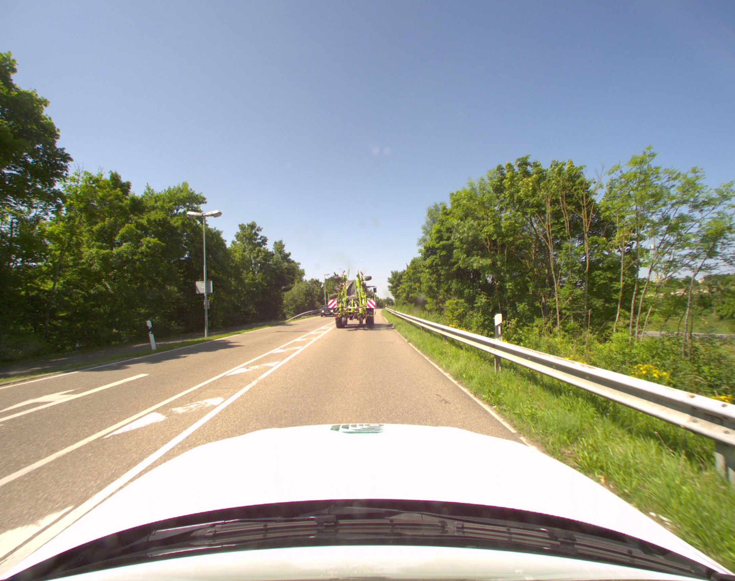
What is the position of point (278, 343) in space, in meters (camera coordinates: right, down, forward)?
(-3.39, 1.99, 12.21)

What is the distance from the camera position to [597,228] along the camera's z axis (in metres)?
16.0

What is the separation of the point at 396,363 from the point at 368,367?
3.04ft

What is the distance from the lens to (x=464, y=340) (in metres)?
8.27

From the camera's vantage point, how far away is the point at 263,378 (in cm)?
640

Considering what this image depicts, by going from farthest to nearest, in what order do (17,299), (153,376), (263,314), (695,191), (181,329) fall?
(263,314) → (181,329) → (17,299) → (695,191) → (153,376)

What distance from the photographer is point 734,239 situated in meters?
10.8

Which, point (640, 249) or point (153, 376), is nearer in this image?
point (153, 376)

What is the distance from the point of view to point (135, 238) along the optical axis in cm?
1862

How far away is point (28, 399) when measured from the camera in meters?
5.00

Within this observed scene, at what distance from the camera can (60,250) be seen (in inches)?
566

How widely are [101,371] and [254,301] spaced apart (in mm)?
27059

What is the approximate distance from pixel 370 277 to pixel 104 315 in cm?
1375

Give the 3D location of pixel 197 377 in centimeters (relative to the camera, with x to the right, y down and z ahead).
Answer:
(-348, 176, 651)

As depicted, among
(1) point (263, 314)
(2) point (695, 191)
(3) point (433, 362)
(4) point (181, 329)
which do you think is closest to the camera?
(3) point (433, 362)

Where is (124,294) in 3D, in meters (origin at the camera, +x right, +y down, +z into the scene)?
(-12.90, 0.20, 16.80)

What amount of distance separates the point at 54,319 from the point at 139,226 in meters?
5.95

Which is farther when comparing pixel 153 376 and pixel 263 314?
pixel 263 314

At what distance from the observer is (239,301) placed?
32.4 meters

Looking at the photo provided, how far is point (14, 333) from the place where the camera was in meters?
14.1

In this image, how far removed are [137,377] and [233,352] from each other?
3.57 meters

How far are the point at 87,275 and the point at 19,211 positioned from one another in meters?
5.51

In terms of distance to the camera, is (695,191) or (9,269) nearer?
(695,191)
